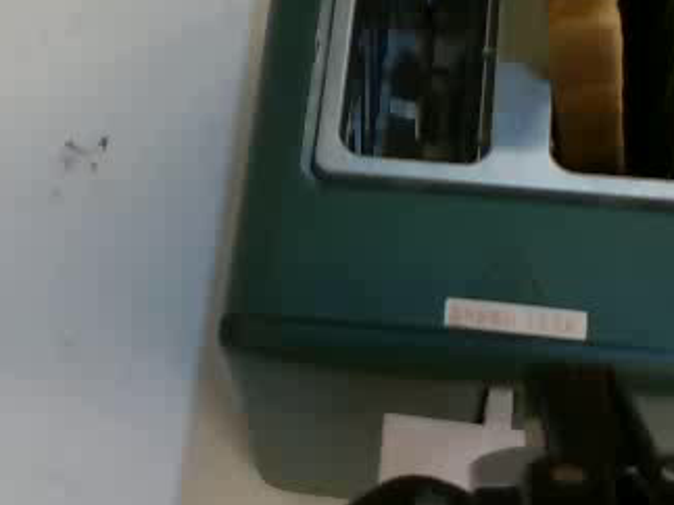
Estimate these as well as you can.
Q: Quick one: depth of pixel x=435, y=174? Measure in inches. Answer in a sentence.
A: Pixel x=435, y=174 lies at roughly 11.0 in from the camera.
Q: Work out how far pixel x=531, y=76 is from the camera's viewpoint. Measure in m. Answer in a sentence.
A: In this image, the depth of pixel x=531, y=76 is roughly 0.288 m.
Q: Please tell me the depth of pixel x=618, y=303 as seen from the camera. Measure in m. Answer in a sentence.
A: The z-distance from the camera to pixel x=618, y=303 is 0.268 m.
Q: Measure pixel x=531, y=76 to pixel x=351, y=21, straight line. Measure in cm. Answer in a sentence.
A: distance from pixel x=531, y=76 to pixel x=351, y=21 is roughly 4.5 cm
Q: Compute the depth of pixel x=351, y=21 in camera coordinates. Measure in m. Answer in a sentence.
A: The camera sees pixel x=351, y=21 at a depth of 0.299 m.
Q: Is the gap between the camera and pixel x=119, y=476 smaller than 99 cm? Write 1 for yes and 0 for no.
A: 1
